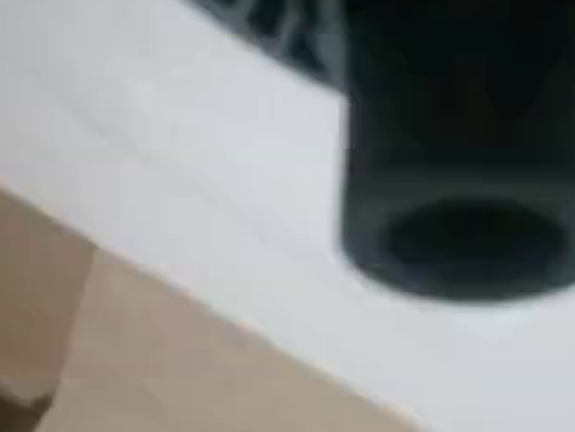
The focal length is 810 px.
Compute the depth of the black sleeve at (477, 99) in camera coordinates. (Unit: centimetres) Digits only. 9.8
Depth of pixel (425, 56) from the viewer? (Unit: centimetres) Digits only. 10.2
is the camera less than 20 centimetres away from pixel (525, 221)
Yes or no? yes
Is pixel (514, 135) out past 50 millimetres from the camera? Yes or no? yes
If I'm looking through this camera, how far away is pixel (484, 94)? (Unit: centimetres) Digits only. 9.8
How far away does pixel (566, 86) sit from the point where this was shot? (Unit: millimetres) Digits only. 100
